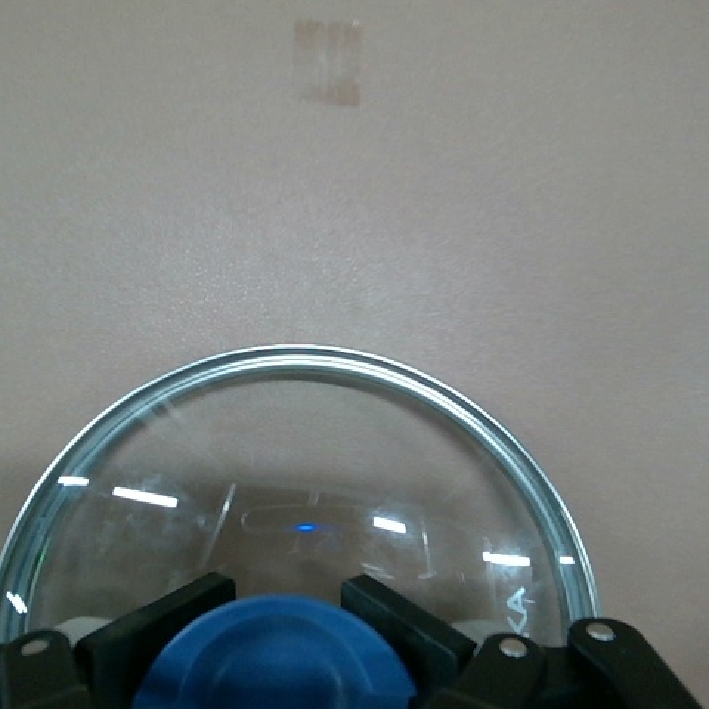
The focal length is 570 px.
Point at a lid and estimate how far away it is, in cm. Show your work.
Pixel: (288, 468)
Opposite edges: (33, 492), (558, 495)
Size in pixels = √((558 − 33)² + (495 − 492)²) = 525 px
True size ≈ 16.0 cm
Depth = focal length × true size ÷ size in pixels = 570 × 16.0 ÷ 525 = 17.4 cm
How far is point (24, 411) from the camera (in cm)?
17.3
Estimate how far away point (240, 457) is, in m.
0.18
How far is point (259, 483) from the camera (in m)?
0.18
